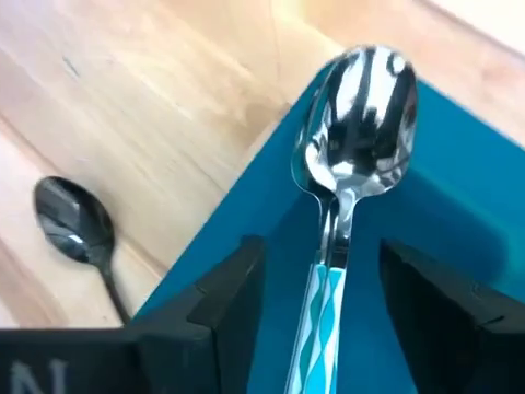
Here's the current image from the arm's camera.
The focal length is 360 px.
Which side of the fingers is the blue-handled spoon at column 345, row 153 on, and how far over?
right 0.3 inches
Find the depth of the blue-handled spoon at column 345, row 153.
5.0 inches
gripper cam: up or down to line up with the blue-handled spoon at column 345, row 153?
up
